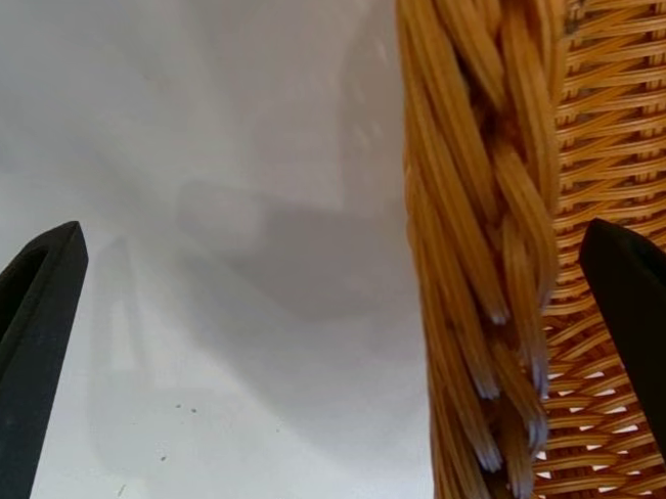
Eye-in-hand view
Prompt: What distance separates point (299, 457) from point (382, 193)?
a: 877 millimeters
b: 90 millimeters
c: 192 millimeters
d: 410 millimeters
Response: b

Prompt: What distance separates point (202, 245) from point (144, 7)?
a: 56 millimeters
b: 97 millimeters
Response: a

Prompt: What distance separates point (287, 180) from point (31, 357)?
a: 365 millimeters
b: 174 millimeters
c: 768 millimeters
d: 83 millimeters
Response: d

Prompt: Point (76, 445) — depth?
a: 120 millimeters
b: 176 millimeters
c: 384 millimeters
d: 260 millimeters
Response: b

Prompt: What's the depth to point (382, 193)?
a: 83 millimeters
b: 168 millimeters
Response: b

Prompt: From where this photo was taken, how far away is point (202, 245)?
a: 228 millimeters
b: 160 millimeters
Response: b

